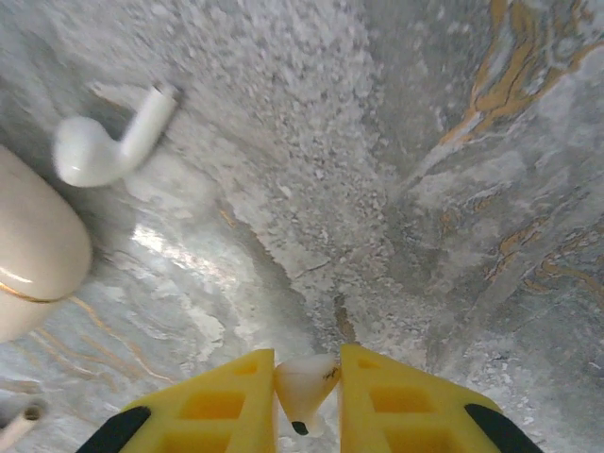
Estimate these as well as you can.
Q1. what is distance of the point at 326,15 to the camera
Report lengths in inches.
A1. Around 3.1 inches

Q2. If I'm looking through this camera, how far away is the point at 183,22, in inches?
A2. Around 3.2 inches

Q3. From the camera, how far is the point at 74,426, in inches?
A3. Around 4.9 inches

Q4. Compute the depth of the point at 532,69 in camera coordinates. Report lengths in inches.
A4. Around 3.1 inches

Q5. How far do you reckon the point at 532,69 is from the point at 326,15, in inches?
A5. Around 1.8 inches

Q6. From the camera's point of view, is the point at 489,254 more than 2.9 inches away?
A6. Yes

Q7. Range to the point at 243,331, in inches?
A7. Around 4.2 inches

